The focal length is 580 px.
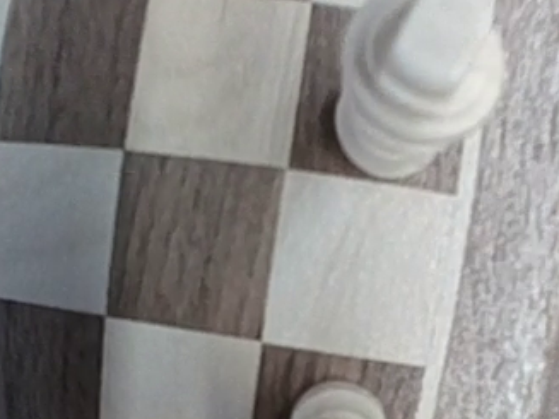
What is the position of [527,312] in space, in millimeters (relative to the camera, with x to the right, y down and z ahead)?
(45, 17, 96)

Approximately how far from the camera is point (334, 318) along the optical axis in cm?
9.9

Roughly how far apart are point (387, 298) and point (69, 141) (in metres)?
0.07

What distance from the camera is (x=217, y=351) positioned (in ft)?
0.33

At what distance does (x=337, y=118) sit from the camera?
9.4 centimetres

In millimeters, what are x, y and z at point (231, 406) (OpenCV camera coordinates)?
(-9, 36, 100)

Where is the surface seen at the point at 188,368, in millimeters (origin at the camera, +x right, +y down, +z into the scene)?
(-17, 29, 101)

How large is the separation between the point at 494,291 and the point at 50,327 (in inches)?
3.27

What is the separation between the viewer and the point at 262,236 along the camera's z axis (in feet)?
0.33

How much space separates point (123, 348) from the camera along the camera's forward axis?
0.334 feet

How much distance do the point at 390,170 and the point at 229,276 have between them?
0.03 m

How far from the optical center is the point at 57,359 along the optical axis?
0.10m

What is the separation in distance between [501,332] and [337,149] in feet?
0.14

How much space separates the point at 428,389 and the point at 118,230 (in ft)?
0.21

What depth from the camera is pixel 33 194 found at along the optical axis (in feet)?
0.34

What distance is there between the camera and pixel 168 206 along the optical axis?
101mm

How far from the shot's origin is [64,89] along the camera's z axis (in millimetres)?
103
